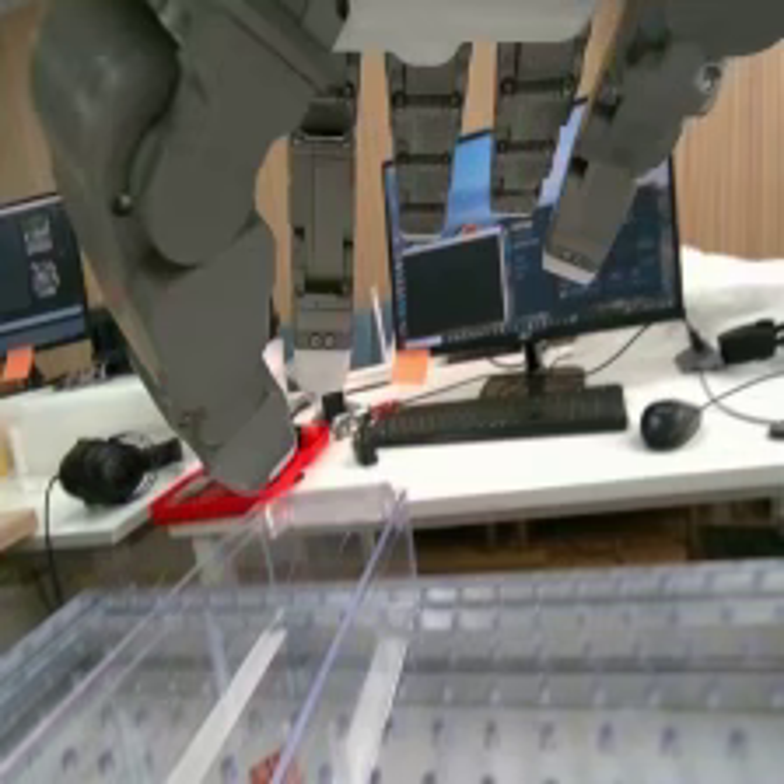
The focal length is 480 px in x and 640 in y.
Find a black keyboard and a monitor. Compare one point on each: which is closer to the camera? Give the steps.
Black keyboard: at (596, 411), depth ≈ 73.8 cm
Monitor: at (43, 274), depth ≈ 142.8 cm
Comparison: 73.8 < 142.8
Closer to the camera: black keyboard
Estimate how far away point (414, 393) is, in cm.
113.2
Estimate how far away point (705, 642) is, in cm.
24.2
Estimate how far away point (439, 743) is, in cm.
21.8
